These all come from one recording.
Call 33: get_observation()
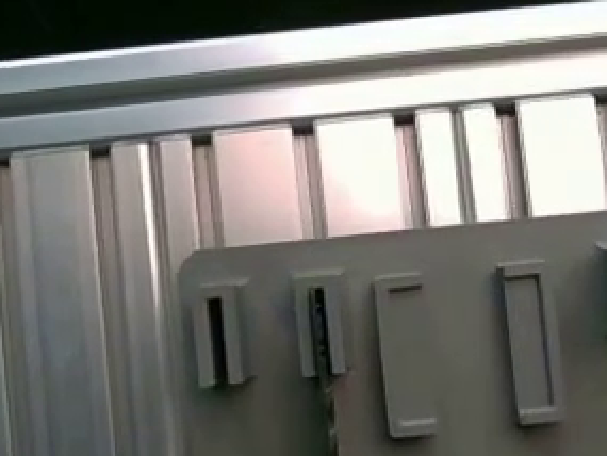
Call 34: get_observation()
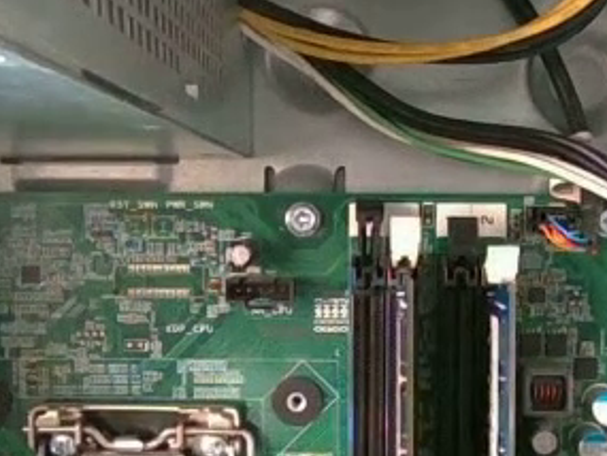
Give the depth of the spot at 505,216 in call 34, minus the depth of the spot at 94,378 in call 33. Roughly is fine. -13 cm.
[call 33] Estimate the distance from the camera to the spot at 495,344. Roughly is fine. Approximately 31 cm.
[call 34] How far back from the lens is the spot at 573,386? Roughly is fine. Approximately 19 cm.
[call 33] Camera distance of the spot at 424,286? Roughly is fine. Approximately 31 cm.
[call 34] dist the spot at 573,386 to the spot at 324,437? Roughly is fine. Approximately 6 cm.
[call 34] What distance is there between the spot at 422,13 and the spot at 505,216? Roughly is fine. Approximately 6 cm.
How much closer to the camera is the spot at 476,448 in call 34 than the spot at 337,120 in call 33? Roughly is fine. 15 cm.
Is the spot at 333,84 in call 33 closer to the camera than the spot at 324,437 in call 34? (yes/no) No.
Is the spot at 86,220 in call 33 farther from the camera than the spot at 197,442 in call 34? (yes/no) Yes.
